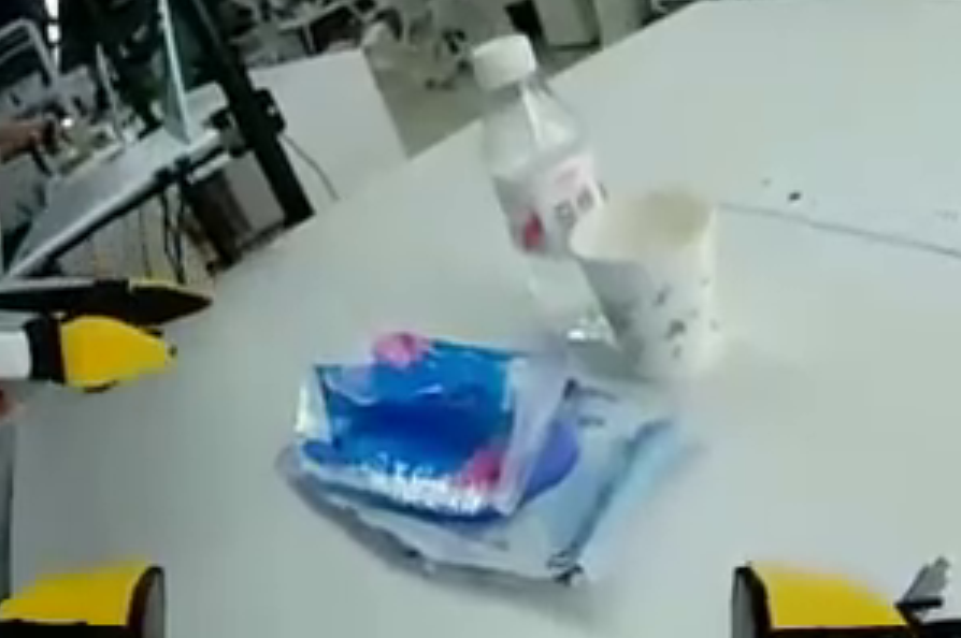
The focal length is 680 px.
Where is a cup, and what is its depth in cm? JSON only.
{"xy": [643, 249], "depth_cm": 31.4}
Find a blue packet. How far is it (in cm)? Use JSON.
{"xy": [436, 426], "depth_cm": 33.0}
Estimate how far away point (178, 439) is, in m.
0.473
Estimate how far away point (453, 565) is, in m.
0.286
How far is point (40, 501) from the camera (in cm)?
46.2
